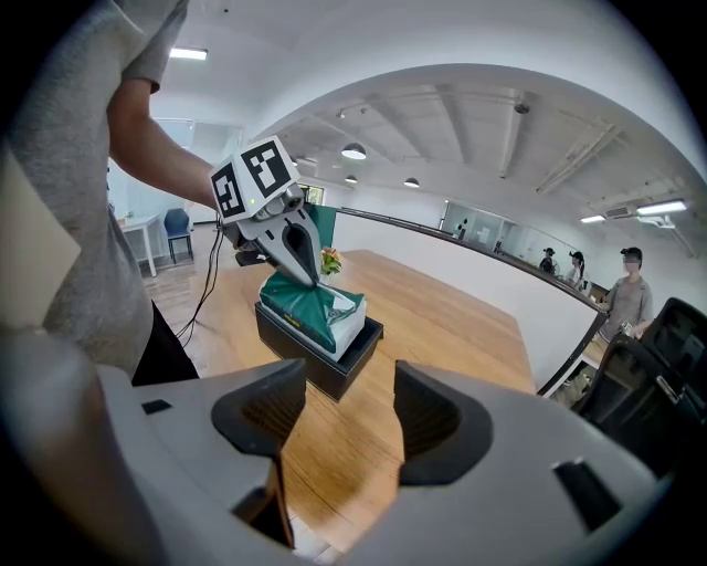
### whether the spot at <474, 278> is farther from the viewer than the shallow black rectangular box seen at <333, 375>
Write 1 for yes and 0 for no.
1

### I need to know: is the green plastic-wrapped tissue pack seen at <307, 306> nearer the camera than the spot at <336, 263> is? Write 1 for yes and 0 for no.
1

### Need the closer of the spot at <326, 160> and the spot at <316, 398> to the camera. Tell me briefly.
Closer: the spot at <316, 398>

